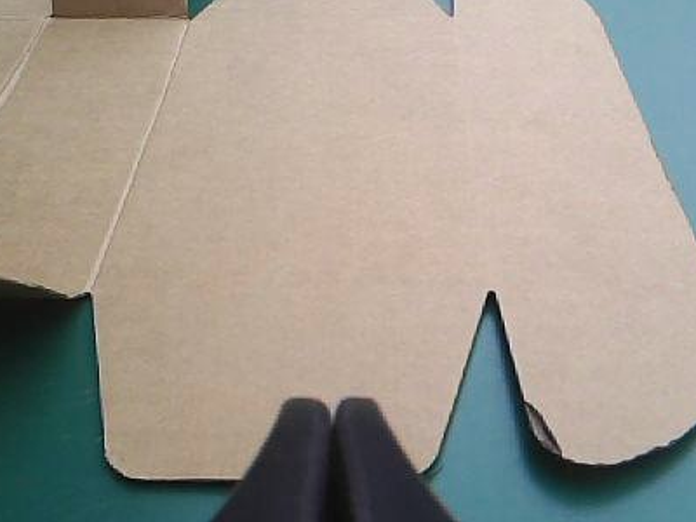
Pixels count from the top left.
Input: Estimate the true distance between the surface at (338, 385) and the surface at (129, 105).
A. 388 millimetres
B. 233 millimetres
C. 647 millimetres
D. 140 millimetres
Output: B
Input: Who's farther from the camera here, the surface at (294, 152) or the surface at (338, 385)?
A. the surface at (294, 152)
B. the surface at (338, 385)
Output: A
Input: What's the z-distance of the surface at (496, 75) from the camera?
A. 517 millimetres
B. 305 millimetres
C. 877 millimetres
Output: A
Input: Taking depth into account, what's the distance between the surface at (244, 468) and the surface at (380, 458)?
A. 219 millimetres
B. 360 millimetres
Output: A
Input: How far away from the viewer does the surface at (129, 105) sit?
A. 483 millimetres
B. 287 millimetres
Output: A
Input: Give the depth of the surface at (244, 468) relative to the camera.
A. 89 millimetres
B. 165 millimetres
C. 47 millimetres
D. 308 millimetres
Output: D
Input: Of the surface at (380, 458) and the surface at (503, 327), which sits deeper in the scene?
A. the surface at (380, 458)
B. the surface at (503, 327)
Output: B
